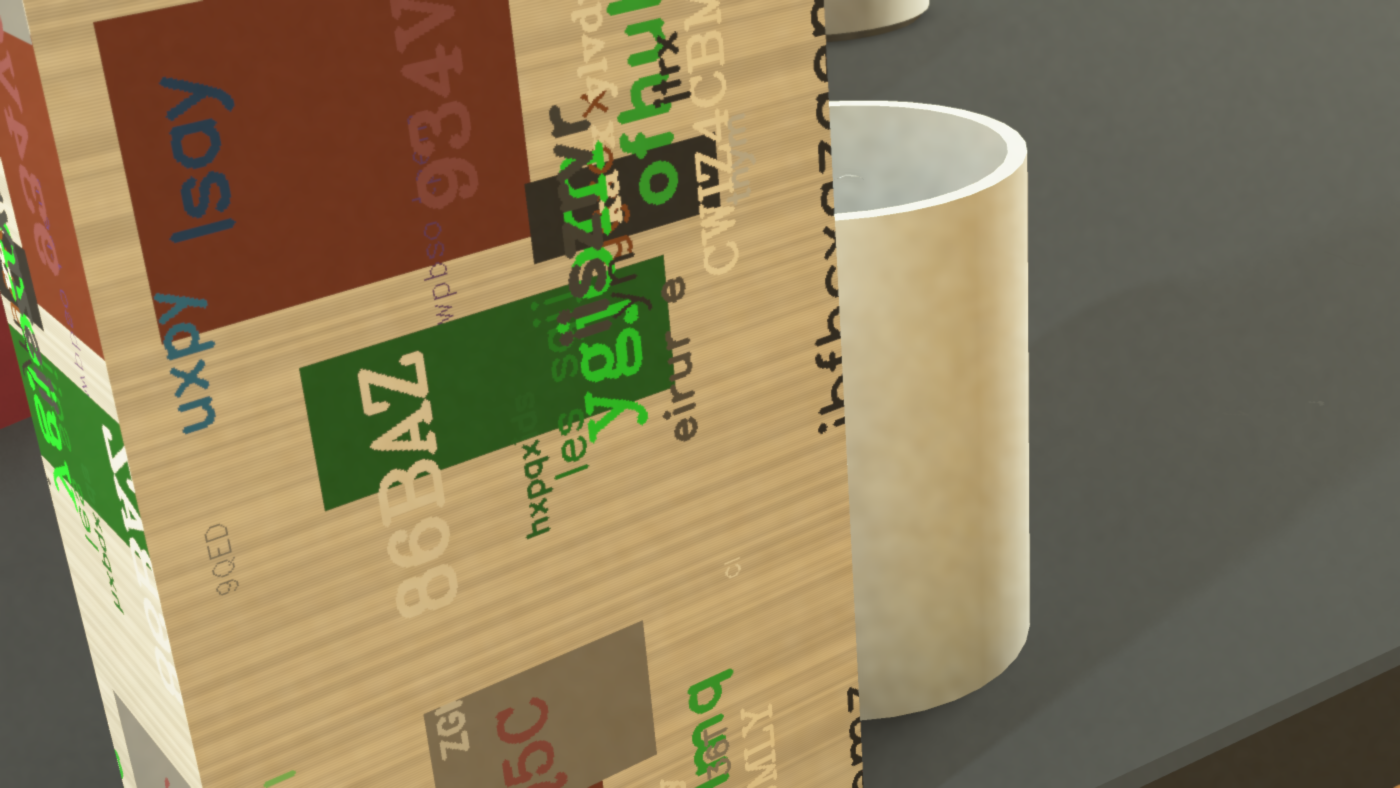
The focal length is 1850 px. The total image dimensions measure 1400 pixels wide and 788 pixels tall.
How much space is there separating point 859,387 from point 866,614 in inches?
1.59

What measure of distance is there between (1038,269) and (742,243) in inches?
10.78

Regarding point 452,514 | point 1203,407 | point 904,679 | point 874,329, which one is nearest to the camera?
point 452,514

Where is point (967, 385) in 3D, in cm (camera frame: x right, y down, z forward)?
(4.2, -0.1, 29.1)

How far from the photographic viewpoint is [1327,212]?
0.514 metres

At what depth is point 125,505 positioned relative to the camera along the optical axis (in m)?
0.199

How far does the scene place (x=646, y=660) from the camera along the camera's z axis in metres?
0.243

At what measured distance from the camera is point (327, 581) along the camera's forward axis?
21.1cm

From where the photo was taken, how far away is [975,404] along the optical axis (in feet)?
0.961

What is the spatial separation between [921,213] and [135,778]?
0.445 feet

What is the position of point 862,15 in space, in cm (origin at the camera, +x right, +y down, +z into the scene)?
(6.4, -15.0, 73.1)

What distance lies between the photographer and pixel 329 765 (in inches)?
8.60

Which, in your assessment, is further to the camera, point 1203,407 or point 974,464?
point 1203,407

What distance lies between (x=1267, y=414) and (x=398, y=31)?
261 mm

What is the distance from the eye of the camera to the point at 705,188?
22.5cm

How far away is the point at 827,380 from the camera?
0.247 meters

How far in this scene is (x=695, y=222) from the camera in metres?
0.226

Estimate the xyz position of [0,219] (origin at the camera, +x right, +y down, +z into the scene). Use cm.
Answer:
(-7.9, -2.0, 20.8)

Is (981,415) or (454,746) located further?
(981,415)

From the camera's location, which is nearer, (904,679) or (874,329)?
(874,329)

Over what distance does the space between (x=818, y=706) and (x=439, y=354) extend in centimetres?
8.7

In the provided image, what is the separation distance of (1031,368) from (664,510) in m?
0.214

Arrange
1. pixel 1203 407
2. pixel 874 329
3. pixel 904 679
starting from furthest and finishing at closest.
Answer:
pixel 1203 407, pixel 904 679, pixel 874 329
